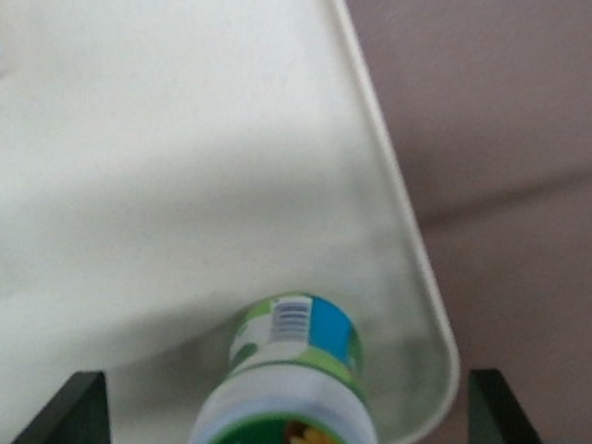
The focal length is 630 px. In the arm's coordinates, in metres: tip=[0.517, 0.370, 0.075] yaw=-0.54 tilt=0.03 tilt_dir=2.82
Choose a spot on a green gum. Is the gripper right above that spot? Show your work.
Green gum: at (287, 441)
Where the gripper would land: (313, 279)
Error right in the image ≈ -0.001 m
Error up in the image ≈ -0.017 m
Image right, in the arm's axes = (cos(yaw), sin(yaw)) = (cos(-0.54), sin(-0.54)) = (0.858, -0.514)
Image up, in the arm's axes = (-sin(yaw), cos(yaw)) = (0.514, 0.858)
Move = error right * image right + error up * image up = -0.001 * (0.858, -0.514) + (-0.017) * (0.514, 0.858) = (-0.010, -0.014) m
Goal = tip + move = (0.517, 0.370) + (-0.010, -0.014) = (0.507, 0.356) m
Length of the move = sqrt((-0.010)^2 + (-0.014)^2) = 0.017 m
Lined up (within 0.02 m)? 0.017 < 0.02, so yes
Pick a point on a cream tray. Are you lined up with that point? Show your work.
Cream tray: at (180, 17)
Where the gripper would land: (313, 279)
Error right in the image ≈ -0.044 m
Error up in the image ≈ 0.096 m
Image right, in the arm's axes = (cos(yaw), sin(yaw)) = (cos(-0.54), sin(-0.54)) = (0.858, -0.514)
Image up, in the arm's axes = (-sin(yaw), cos(yaw)) = (0.514, 0.858)
Move = error right * image right + error up * image up = -0.044 * (0.858, -0.514) + 0.096 * (0.514, 0.858) = (0.012, 0.105) m
Goal = tip + move = (0.517, 0.370) + (0.012, 0.105) = (0.529, 0.475) m
Length of the move = sqrt(0.012^2 + 0.105^2) = 0.106 m
Lined up (within 0.02 m)? 0.106 >= 0.02, so no
